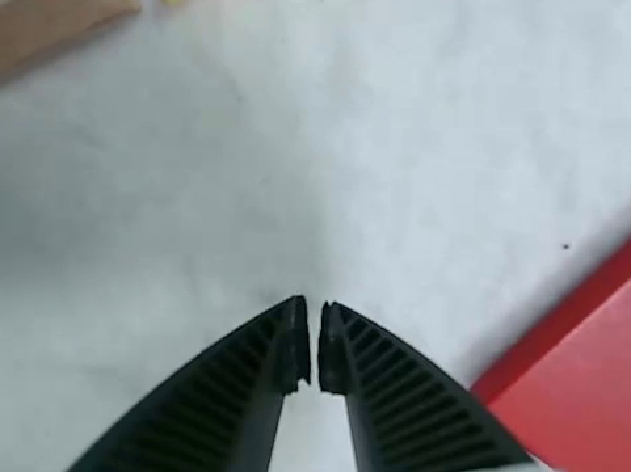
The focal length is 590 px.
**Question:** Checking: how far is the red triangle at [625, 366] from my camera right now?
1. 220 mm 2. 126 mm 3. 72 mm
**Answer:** 2. 126 mm

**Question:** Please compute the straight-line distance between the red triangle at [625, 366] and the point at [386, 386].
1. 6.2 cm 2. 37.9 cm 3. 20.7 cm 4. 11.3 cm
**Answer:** 1. 6.2 cm

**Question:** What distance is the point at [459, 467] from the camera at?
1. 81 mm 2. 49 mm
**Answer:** 1. 81 mm

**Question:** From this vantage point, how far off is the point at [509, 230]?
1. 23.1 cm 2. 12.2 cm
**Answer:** 2. 12.2 cm

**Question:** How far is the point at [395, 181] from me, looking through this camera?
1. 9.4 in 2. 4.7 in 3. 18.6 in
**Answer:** 2. 4.7 in

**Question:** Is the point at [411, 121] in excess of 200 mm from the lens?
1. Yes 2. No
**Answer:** 2. No

